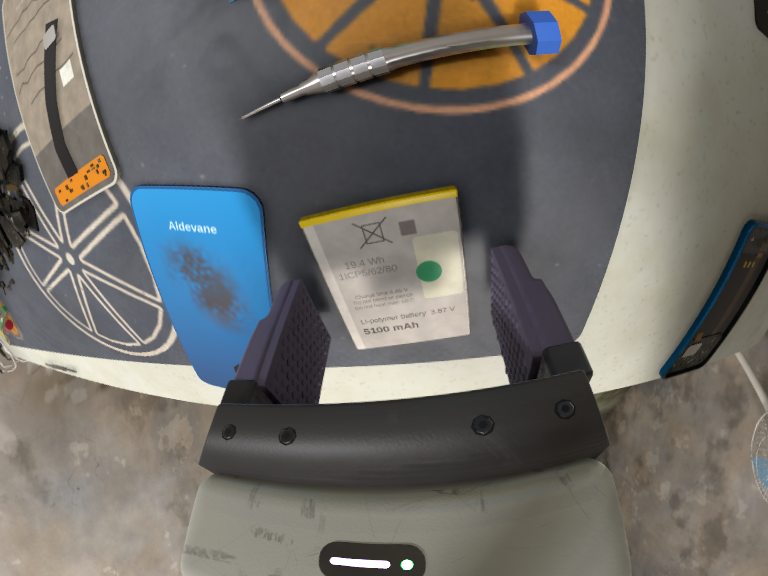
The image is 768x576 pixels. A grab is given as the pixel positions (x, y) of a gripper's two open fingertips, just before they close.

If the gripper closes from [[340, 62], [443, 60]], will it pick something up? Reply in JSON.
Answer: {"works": false, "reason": "too_narrow"}

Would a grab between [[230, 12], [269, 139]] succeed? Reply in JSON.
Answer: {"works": false, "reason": "slips"}

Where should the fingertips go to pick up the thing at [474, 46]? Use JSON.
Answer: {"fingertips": [[378, 14], [404, 105]]}

